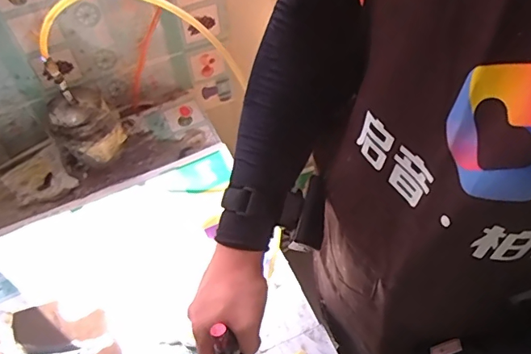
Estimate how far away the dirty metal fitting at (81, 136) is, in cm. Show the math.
Endpoints: (69, 88), (102, 168)
Actual size ≈ 14.2 cm
Size in pixels = sqrt((102 - 69)^2 + (168 - 88)^2) = 87 px
Focal length ≈ 470 px
Depth = focal length * actual size / size in pixels = 470 * 14.2 / 87 = 76.7 cm
